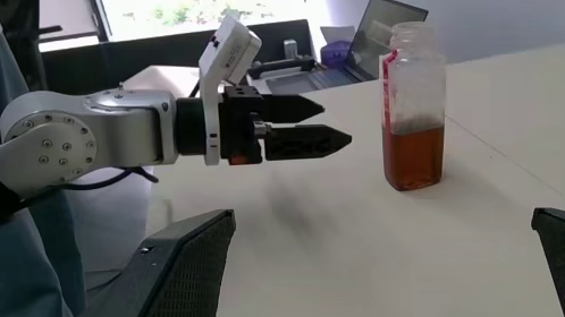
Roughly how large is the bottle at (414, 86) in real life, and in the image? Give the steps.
Physical size: about 15.7 cm
Endpoints: (414, 23), (414, 189)
Size in pixels = 189 - 23 = 166 px
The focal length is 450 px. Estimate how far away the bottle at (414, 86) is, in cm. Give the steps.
Distance from the camera = focal length * physical size / size in pixels = 450 * 15.7 / 166 = 42.6 cm
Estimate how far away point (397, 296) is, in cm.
32.6
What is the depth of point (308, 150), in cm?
37.8
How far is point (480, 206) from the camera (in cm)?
41.2
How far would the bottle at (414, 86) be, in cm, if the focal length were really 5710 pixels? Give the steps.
Distance from the camera = focal length * physical size / size in pixels = 5710 * 15.7 / 166 = 540.0 cm
